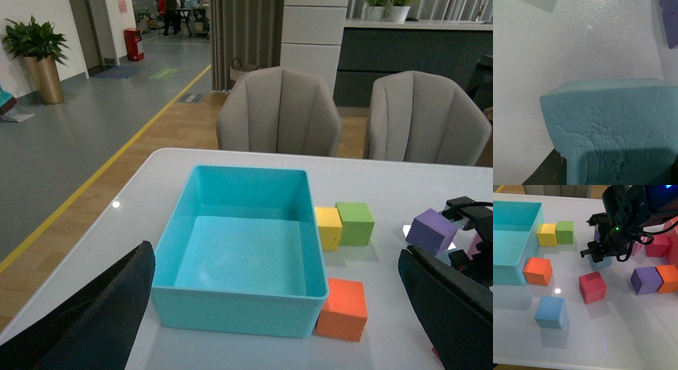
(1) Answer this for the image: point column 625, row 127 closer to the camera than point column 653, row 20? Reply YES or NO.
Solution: YES
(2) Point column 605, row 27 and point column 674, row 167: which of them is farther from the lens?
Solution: point column 605, row 27
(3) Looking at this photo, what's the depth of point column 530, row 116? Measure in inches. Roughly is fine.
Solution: around 6 in
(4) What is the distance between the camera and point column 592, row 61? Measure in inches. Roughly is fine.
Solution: around 6 in
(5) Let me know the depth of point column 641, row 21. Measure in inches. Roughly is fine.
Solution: around 5 in
